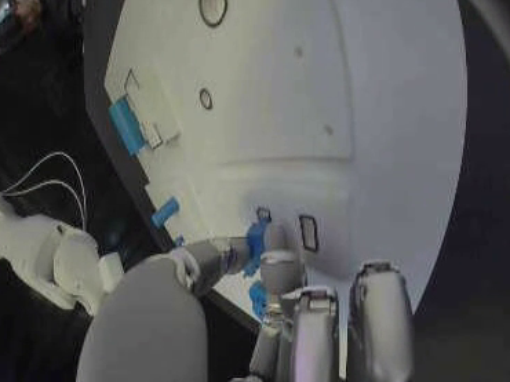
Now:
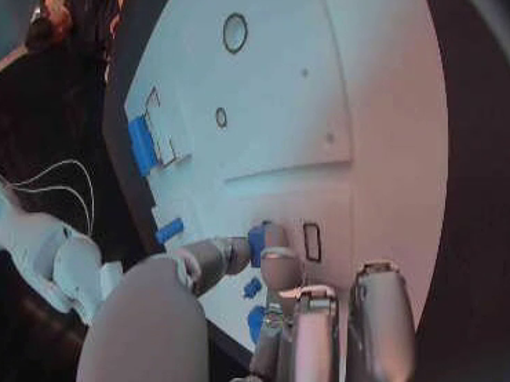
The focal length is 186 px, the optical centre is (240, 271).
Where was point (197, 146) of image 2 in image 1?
[184, 127]
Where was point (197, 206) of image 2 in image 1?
[191, 186]
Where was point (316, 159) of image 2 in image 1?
[313, 152]
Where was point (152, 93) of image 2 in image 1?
[130, 75]
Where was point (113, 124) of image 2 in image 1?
[96, 103]
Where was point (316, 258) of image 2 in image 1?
[313, 248]
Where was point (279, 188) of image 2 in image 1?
[273, 176]
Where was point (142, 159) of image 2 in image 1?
[129, 140]
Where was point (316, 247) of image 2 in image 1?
[313, 238]
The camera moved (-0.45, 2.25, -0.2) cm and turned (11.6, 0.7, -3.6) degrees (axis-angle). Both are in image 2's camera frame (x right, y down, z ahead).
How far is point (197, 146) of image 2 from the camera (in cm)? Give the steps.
Same point in image 1: (184, 127)
Lens distortion: too large to triangulate
Estimated depth ≈ 16.5 cm
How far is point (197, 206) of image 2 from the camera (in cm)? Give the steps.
Same point in image 1: (191, 186)
Lens distortion: too large to triangulate
Estimated depth ≈ 21.0 cm
